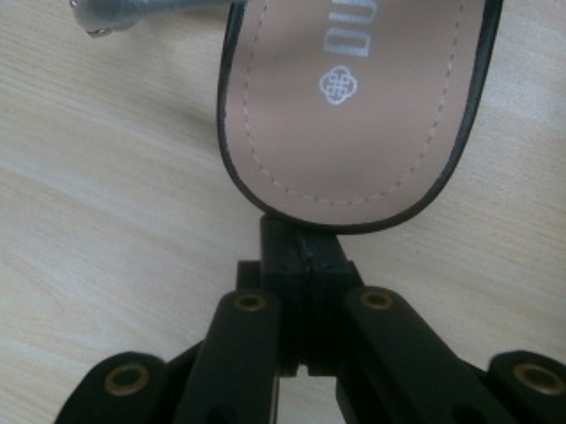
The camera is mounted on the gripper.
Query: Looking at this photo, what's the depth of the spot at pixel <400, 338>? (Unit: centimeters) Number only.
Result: 6
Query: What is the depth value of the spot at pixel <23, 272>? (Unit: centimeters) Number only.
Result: 15
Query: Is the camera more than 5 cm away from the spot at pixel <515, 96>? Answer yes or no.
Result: Yes.
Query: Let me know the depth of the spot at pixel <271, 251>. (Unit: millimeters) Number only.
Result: 86
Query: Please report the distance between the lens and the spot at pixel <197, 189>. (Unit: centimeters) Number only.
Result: 14
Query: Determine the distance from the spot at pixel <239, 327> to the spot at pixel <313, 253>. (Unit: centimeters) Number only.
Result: 3
